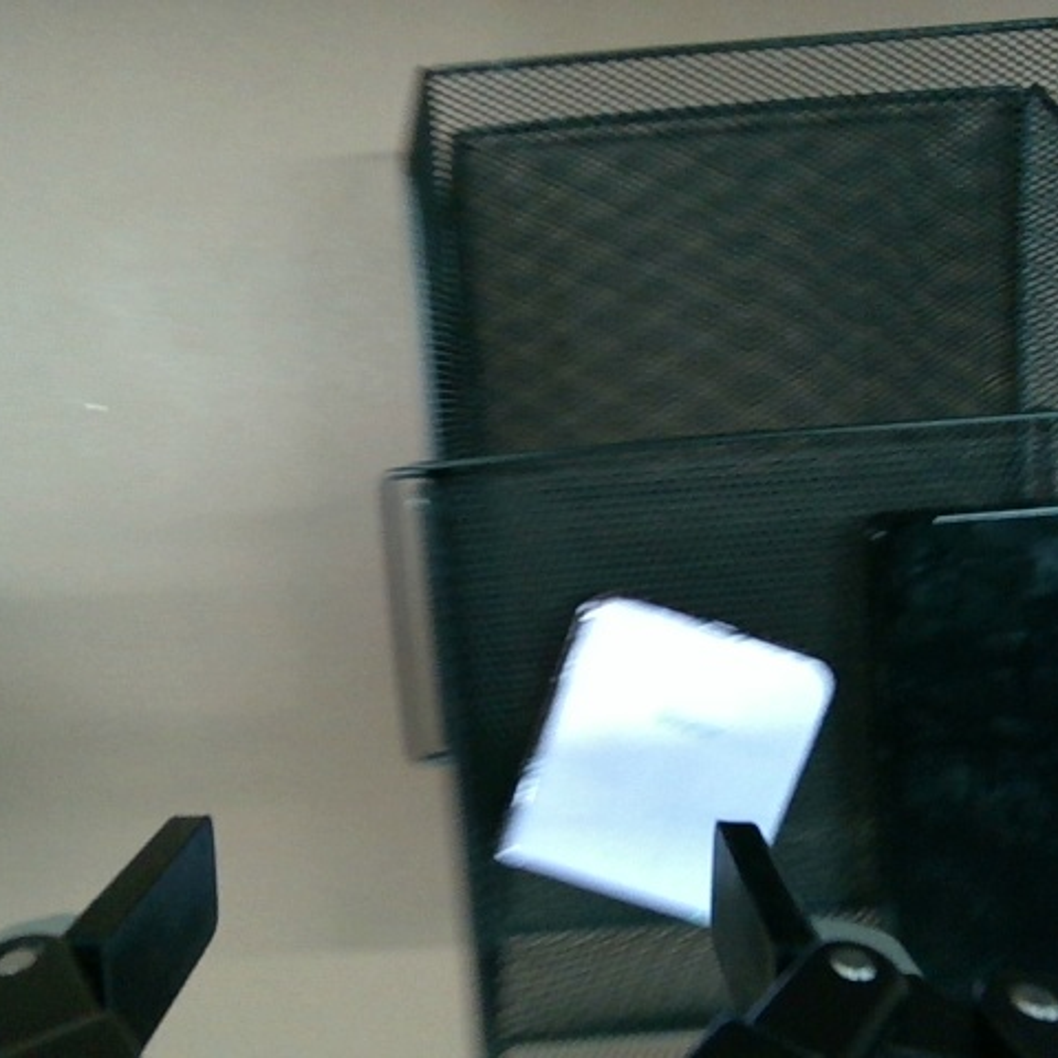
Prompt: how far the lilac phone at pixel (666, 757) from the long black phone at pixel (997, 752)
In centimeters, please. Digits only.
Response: 9.8

